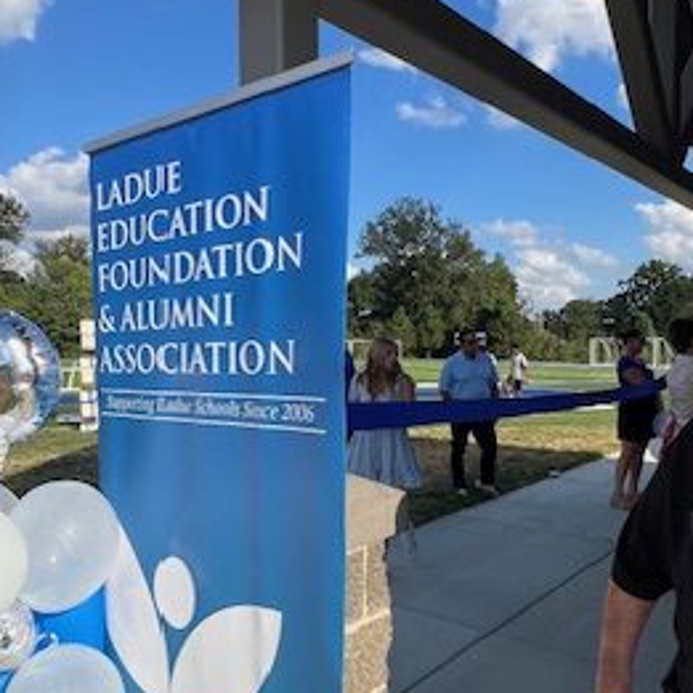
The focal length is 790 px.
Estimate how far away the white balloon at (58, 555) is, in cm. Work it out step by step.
Endpoints: (60, 481), (60, 613)
True span ≈ 32.7 cm
Apparent span = 613 − 481 = 132 px
Distance = focal length × true span / apparent span = 790 × 32.7 / 132 = 195.7 cm
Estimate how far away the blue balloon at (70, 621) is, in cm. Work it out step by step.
Endpoints: (35, 619), (106, 619)
True span ≈ 18.4 cm
Apparent span = 106 − 35 = 71 px
Distance = focal length × true span / apparent span = 790 × 18.4 / 71 = 204.7 cm
